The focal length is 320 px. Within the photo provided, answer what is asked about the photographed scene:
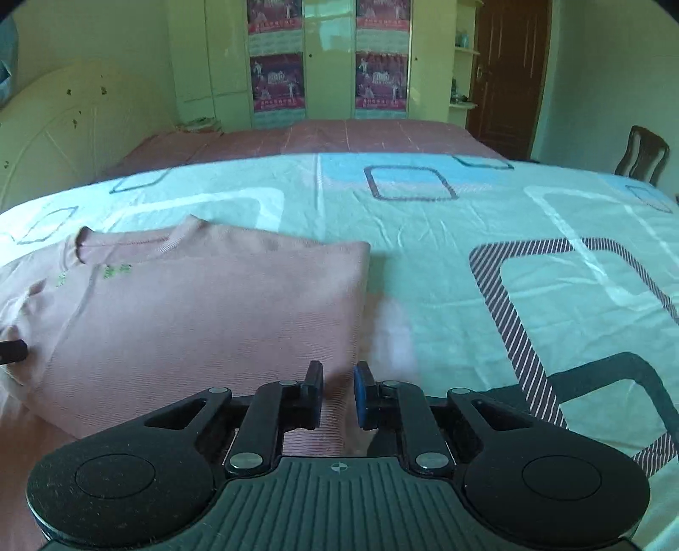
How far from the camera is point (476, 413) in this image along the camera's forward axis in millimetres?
74

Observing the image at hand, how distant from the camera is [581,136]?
196.6cm

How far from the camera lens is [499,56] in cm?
204.6

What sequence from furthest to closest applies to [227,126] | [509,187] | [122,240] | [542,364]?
[227,126]
[509,187]
[122,240]
[542,364]

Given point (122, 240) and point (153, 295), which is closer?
point (153, 295)

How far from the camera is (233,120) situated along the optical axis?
207.7cm

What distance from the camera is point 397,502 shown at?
46 millimetres

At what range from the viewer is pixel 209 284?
232 millimetres

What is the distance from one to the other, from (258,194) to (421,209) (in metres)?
0.190

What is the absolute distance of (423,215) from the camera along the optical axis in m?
0.323

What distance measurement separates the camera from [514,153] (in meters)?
2.738

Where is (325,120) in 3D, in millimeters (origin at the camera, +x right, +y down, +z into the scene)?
(-92, -1012, 1653)

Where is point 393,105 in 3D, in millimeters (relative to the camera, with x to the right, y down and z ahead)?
(391, -1426, 2076)

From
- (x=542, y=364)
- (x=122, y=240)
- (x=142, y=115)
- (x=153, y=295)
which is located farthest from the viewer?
(x=142, y=115)

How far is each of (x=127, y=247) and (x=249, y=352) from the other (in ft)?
0.722

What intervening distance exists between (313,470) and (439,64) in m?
2.614

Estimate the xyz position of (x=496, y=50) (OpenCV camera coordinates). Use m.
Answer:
(1.429, -2.242, 2.005)

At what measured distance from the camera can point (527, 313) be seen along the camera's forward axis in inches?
8.62

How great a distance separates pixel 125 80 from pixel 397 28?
6.026ft

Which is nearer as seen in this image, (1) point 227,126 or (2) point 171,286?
(2) point 171,286

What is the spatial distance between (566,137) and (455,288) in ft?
10.452

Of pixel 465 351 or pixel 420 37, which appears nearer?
pixel 465 351

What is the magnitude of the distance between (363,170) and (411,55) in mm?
2154
